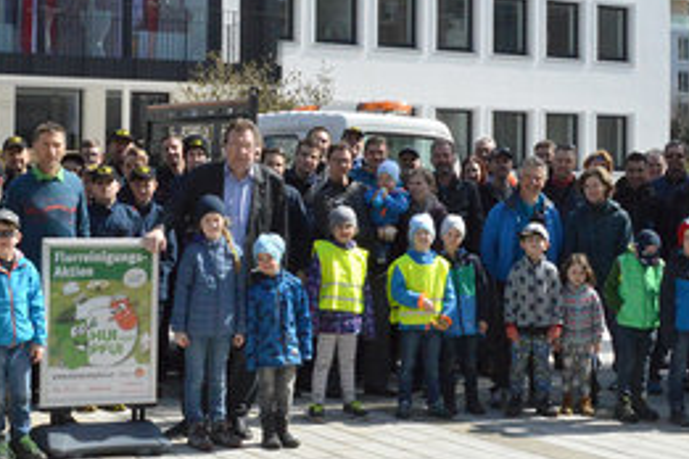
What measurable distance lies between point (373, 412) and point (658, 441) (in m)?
2.08

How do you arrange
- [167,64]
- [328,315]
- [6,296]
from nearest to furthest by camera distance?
[6,296]
[328,315]
[167,64]

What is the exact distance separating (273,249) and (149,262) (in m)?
0.88

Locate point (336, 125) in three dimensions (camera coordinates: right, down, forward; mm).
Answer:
(-94, -1197, 15828)

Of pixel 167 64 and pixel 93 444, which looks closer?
pixel 93 444

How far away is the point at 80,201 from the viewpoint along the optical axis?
947 centimetres

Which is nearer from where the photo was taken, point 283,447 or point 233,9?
point 283,447

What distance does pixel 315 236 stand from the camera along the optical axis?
35.9 ft

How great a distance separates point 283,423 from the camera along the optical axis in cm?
909

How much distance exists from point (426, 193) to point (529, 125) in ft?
86.2

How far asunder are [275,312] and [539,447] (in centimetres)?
202

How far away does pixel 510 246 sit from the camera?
446 inches

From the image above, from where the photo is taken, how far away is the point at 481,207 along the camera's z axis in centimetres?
1243

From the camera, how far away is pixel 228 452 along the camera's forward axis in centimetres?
894

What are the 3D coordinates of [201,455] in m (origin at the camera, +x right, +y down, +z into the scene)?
(-0.91, 1.43, 8.85)

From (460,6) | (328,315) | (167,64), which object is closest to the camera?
(328,315)

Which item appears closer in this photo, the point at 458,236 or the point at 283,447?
the point at 283,447

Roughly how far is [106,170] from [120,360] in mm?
1695

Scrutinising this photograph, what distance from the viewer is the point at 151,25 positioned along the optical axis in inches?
1143

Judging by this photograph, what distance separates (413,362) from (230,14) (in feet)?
68.1

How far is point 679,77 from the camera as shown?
78995mm

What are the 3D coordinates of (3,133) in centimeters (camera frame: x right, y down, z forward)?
(-730, -205, 2902)

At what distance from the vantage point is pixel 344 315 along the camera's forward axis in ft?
34.0
